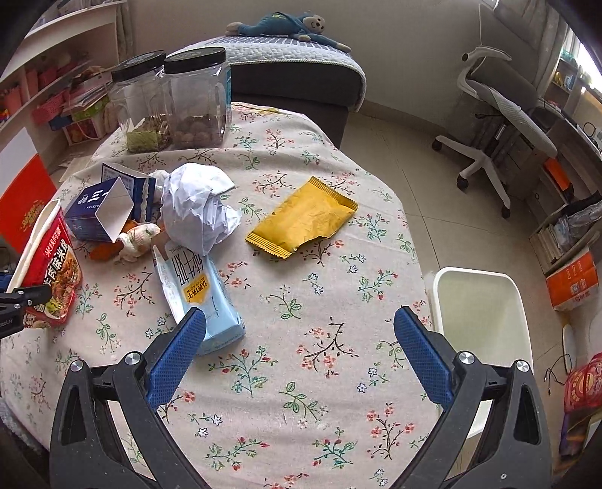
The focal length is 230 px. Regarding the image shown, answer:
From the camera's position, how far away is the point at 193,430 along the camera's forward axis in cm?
13.1

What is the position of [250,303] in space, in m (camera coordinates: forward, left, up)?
(0.205, 0.046, -0.053)

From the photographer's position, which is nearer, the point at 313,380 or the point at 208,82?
the point at 313,380

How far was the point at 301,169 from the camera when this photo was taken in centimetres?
32.3

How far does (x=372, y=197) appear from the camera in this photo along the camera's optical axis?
0.31 m

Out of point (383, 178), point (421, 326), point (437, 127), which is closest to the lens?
point (421, 326)

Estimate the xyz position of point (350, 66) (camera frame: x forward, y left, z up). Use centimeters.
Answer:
(42.8, -11.9, 43.1)

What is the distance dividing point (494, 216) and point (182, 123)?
1.22m

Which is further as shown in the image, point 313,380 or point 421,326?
point 313,380

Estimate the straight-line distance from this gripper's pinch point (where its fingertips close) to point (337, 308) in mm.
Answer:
96

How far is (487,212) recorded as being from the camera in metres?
0.82

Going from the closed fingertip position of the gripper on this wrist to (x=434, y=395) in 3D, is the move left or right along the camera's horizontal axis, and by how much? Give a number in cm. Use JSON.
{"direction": "right", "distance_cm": 4.8}

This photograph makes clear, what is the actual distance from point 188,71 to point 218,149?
130 mm

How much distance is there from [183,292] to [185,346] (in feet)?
0.35

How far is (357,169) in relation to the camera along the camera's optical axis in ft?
1.14

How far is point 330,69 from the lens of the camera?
0.44 metres

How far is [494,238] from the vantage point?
2.395 ft

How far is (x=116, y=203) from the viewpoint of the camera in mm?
189

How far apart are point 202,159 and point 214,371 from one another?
274 mm

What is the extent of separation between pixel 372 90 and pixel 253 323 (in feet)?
4.20

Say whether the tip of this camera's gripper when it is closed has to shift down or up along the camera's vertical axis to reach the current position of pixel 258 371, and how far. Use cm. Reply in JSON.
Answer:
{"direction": "down", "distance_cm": 6.8}

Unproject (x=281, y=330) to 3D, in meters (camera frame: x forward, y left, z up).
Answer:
(0.197, 0.017, -0.075)

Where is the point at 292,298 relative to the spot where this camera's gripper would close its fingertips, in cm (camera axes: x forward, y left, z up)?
(8.4, 0.9, -1.3)

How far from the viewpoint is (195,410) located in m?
0.14

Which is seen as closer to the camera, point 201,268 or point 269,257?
point 201,268

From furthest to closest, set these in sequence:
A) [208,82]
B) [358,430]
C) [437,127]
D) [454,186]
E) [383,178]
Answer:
[437,127] → [454,186] → [383,178] → [208,82] → [358,430]

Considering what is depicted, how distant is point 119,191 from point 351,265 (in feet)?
0.89
